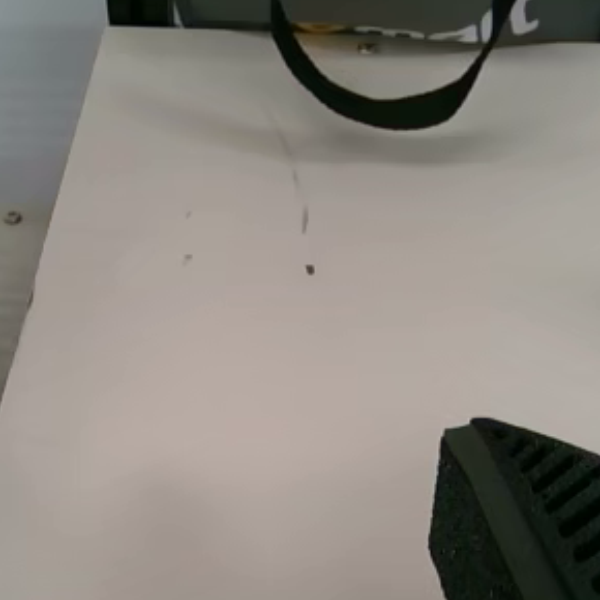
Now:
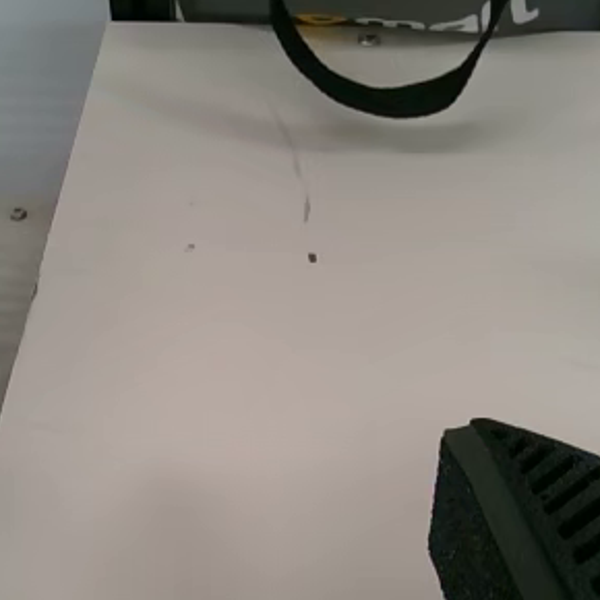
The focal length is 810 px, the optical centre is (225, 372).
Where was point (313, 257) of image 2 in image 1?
[310, 269]
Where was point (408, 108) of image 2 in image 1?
[408, 120]
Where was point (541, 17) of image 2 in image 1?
[540, 28]
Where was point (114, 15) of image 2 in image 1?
[112, 20]
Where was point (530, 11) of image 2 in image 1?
[530, 22]
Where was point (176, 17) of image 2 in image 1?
[175, 23]
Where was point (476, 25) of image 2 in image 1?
[476, 36]
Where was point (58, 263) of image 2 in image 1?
[54, 271]
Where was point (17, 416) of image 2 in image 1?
[11, 427]
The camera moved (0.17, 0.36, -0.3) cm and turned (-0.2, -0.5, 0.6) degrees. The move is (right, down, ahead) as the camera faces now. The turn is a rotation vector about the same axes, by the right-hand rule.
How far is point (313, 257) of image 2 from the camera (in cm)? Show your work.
Match in image 1: (310, 269)
Lens distortion: small
With the camera's turn undone = (310, 269) rotated by (0.2, 0.5, -0.6) degrees = (316, 265)
Disparity in y = 265 - 257 = 8 px, too small to triangulate
Depth ~ 38.6 cm
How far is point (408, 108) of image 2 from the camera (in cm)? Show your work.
Match in image 1: (408, 120)
Lens distortion: small
With the camera's turn undone = (408, 120) rotated by (0.2, 0.5, -0.6) degrees = (413, 114)
Disparity in y = 114 - 108 = 6 px, too small to triangulate
Depth ~ 38.4 cm
